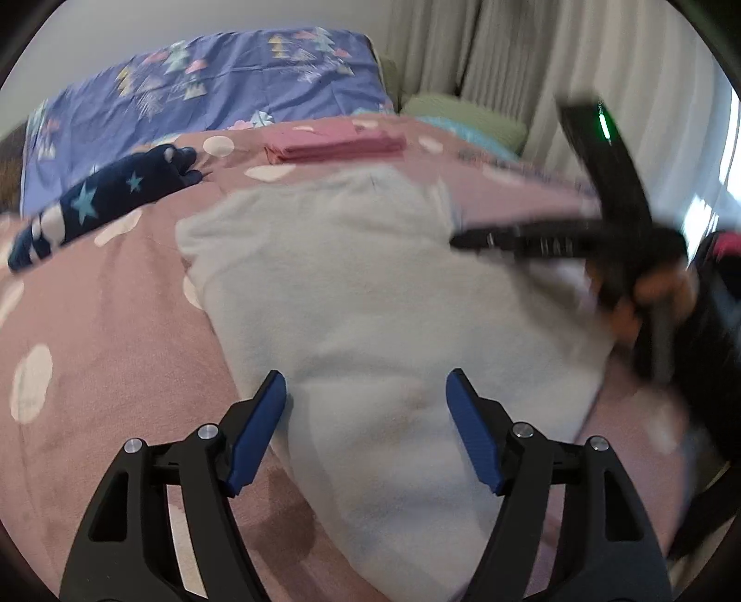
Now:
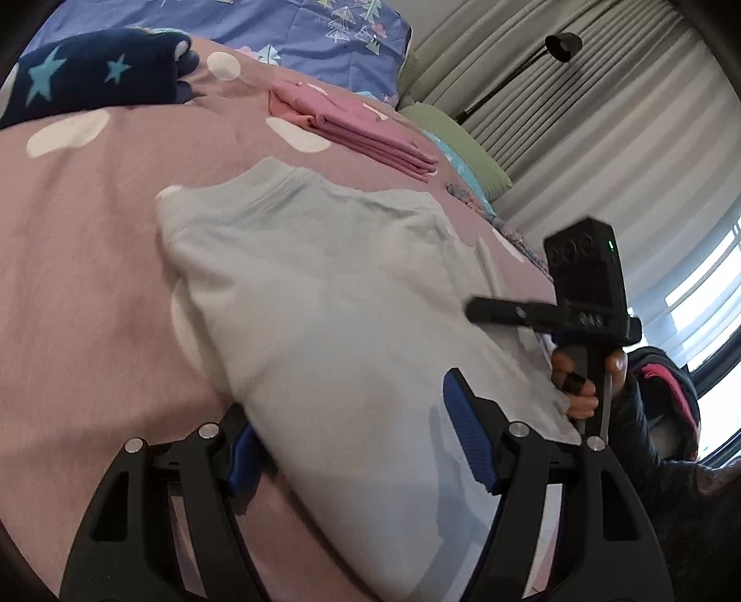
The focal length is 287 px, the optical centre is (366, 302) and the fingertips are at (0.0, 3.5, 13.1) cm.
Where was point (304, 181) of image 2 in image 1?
[257, 196]
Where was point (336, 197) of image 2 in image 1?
[285, 195]
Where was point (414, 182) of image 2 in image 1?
[383, 162]
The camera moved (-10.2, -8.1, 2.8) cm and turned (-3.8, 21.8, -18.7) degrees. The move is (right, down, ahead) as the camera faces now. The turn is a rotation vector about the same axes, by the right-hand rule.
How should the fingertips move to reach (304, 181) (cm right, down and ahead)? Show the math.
Match in image 1: (257, 196)
Lens distortion: too large to triangulate
Depth ≈ 14.4 cm
Right of the camera ≈ -3.4 cm
Down from the camera ≈ -6.6 cm
Offset = (right, down, depth) - fingertips = (-3.4, -6.6, 14.4) - (0.0, 3.5, 13.1) = (-3.4, -10.1, 1.3) cm
Between the fingers? no
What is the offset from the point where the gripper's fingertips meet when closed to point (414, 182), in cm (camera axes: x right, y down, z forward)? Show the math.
Match in image 1: (383, 162)
Lens distortion: small
With the camera's turn undone = (383, 162) rotated by (3.8, -21.8, 18.7) degrees = (323, 130)
Disparity in x = 323 - 414 = -91 px
Pixels from centre = 323 - 366 = -43 px
Depth = (focal length * move right - pixels from centre * move ahead) / disparity = (287 * (-10.2) - (-43) * 2.8) / (-91) = (-2927.4 - (-120.4)) / (-91) = -2807 / (-91) = 30.8 cm
Right of the camera ≈ 5.5 cm
Down from the camera ≈ -14.0 cm
Offset = (right, down, depth) - fingertips = (5.5, -14.0, 30.8) - (0.0, 3.5, 13.1) = (5.5, -17.5, 17.7) cm
Between the fingers? no
